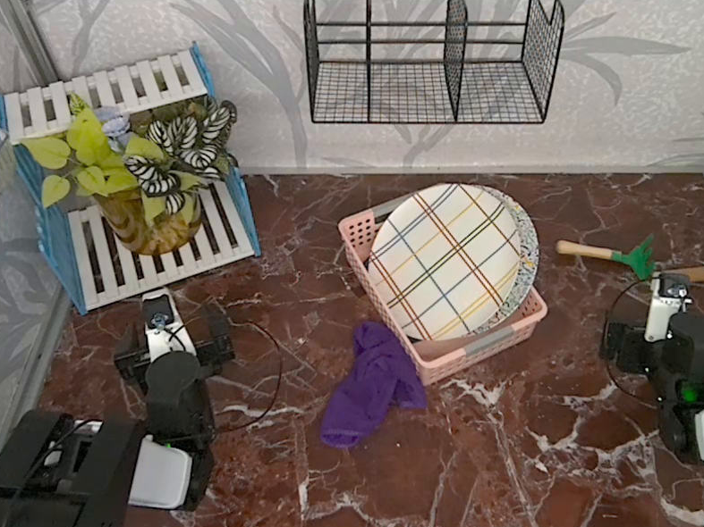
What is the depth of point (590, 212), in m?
1.178
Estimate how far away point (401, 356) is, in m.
0.945
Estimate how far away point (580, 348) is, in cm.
99.8
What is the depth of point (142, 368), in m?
0.813
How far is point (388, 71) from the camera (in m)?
1.113
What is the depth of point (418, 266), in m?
1.037
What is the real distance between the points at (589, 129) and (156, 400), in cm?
88.5
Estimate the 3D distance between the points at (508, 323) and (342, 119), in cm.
37.3
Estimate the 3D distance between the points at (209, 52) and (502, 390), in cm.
70.2
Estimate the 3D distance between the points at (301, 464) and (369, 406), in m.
0.118
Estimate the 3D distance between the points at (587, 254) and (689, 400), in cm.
37.9
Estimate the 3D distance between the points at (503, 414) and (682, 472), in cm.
24.4
